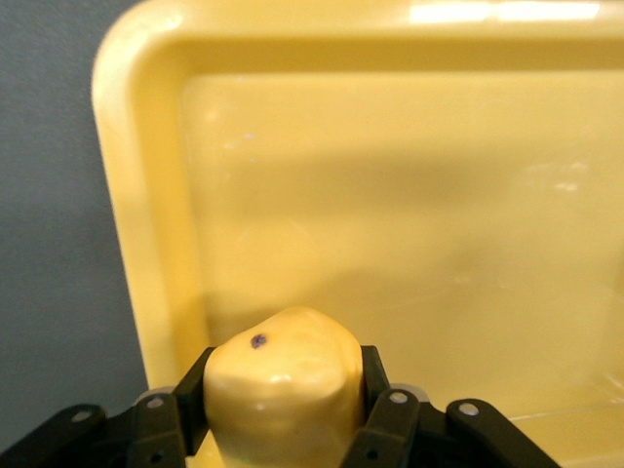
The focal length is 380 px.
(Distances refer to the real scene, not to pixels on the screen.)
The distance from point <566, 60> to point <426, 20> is 83 mm.
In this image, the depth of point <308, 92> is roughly 173 mm.
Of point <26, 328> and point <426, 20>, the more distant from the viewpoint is point <26, 328>.
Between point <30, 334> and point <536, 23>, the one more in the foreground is point <536, 23>.
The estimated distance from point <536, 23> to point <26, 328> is 275 mm.
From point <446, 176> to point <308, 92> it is 82 mm.
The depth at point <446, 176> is 195 mm.
